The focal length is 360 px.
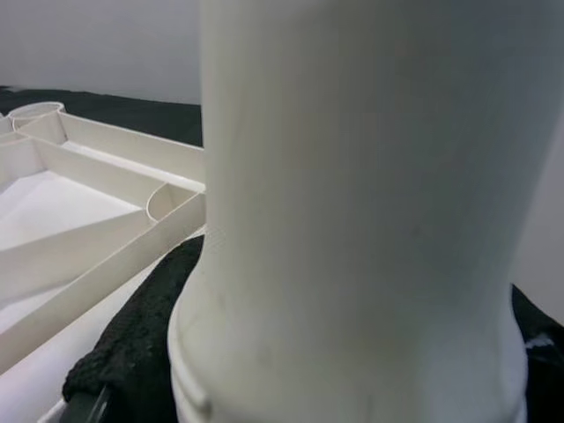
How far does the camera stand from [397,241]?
0.057 m

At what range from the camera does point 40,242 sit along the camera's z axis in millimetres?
183

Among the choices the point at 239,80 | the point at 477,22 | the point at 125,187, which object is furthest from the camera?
the point at 125,187

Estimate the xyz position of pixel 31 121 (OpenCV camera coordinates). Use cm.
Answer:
(-22.7, -8.0, 32.1)

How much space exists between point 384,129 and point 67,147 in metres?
0.325

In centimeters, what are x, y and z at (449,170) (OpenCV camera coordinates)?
(2.4, -0.6, 5.0)

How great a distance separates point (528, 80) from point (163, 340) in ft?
0.224

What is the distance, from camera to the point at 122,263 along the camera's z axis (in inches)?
6.05

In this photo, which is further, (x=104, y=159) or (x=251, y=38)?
(x=104, y=159)

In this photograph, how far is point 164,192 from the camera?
0.697ft

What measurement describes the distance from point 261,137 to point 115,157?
10.40 inches

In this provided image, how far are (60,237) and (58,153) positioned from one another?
13.1 centimetres

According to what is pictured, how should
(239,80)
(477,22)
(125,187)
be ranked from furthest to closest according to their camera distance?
(125,187)
(239,80)
(477,22)

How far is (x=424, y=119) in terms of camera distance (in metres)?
0.049

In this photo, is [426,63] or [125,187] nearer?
[426,63]

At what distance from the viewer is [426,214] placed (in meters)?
0.054

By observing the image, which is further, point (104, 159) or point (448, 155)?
point (104, 159)

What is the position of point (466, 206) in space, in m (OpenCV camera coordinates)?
(0.027, 0.000, 0.053)

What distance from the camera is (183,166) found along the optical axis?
9.71 inches

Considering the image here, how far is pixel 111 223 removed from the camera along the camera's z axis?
0.197m

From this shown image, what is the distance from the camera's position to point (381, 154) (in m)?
0.052

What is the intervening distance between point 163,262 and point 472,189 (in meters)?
0.061

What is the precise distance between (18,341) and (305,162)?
5.23 inches
